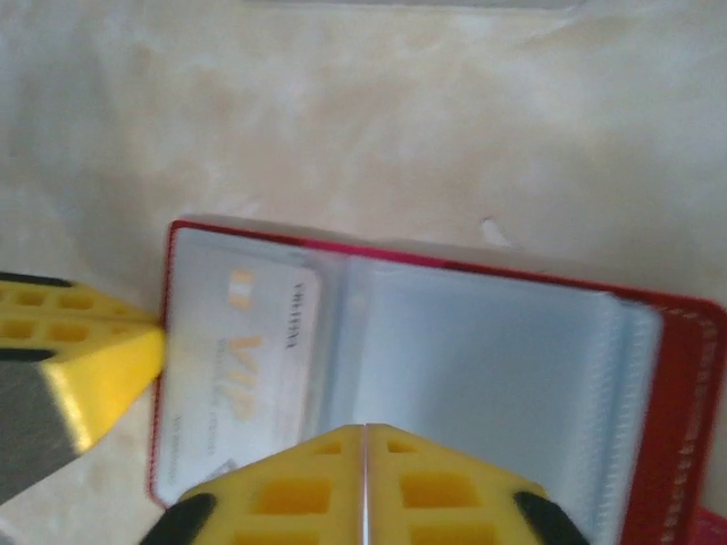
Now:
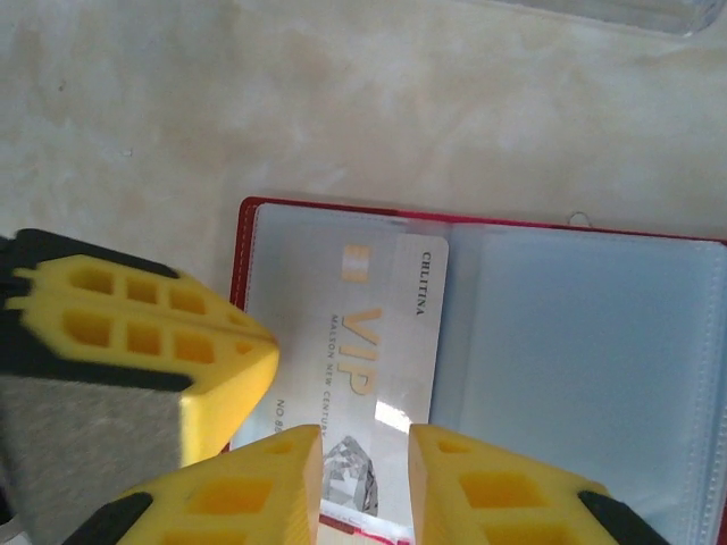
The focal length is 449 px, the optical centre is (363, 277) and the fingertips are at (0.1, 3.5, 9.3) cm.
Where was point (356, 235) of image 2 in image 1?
[241, 261]
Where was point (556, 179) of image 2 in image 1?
[460, 185]
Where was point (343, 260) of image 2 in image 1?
[230, 286]
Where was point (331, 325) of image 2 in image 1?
[217, 348]
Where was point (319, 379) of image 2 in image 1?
[207, 401]
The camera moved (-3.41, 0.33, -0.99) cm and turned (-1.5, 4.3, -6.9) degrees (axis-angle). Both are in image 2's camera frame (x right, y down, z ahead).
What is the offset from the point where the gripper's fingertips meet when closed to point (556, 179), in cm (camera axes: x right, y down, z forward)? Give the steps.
Match in image 1: (460, 185)
Lens distortion: small
Without the rotation = (460, 185) rotated by (1.5, -4.3, 6.9) degrees = (437, 184)
Parallax in x = 437 - 556 = -119 px
Pixels from centre = 437 - 363 = 74 px
Depth = (focal length × move right - pixels from centre × move ahead) / parallax = (449 × (-3.41) - 74 × (-0.99)) / (-119) = (-1531.09 - (-73.26)) / (-119) = -1457.83 / (-119) = 12.3 cm
Right of the camera = (x - centre x) × depth / focal length = (556 - 363) × 12.3 / 449 = 5.3 cm
Down from the camera = (y - centre y) × depth / focal length = (179 - 277) × 12.3 / 449 = -2.7 cm
From the fingertips = (right, down, depth) - fingertips = (5.3, -2.7, 12.3) - (0.1, 3.5, 9.3) = (5.2, -6.2, 3.0) cm
Between the fingers? no
